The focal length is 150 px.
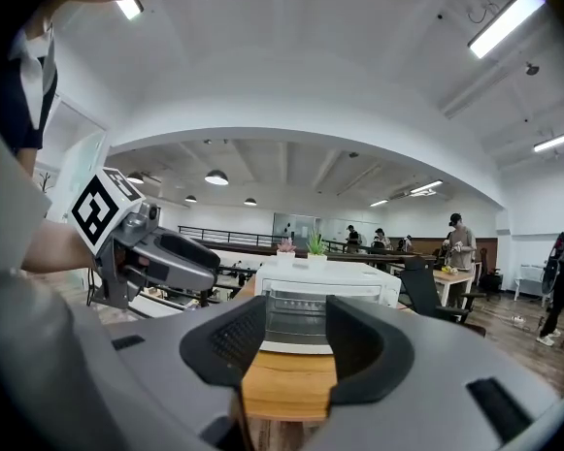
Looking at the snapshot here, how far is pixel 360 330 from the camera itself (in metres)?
0.061

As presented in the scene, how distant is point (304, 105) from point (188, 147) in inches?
137.94

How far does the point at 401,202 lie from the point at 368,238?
1995mm

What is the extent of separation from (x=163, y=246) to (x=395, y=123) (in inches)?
91.32

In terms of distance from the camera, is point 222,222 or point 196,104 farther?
point 222,222

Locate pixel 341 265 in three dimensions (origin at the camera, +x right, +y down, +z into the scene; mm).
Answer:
(212, 144, 491)

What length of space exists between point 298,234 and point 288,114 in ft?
14.512

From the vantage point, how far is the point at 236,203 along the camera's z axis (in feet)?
17.852

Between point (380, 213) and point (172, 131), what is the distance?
656.8 cm

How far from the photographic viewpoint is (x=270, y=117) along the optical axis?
4.153 feet

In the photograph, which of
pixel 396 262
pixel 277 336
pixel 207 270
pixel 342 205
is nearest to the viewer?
pixel 207 270

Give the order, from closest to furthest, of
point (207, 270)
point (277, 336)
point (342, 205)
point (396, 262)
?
1. point (207, 270)
2. point (277, 336)
3. point (396, 262)
4. point (342, 205)

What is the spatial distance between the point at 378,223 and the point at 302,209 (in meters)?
3.160

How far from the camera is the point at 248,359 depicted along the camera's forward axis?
82 mm

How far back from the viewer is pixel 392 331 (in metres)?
0.046

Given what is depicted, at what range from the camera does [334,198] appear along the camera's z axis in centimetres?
524.9

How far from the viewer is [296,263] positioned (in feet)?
1.501

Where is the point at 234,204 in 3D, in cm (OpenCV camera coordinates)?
(-181.3, -81.0, 545.2)

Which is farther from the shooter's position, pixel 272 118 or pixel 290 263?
pixel 272 118

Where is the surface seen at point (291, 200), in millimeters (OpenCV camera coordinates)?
(353, -930, 5316)

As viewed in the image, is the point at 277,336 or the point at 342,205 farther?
the point at 342,205

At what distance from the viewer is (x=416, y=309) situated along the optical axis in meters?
0.827

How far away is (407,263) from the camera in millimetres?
1119
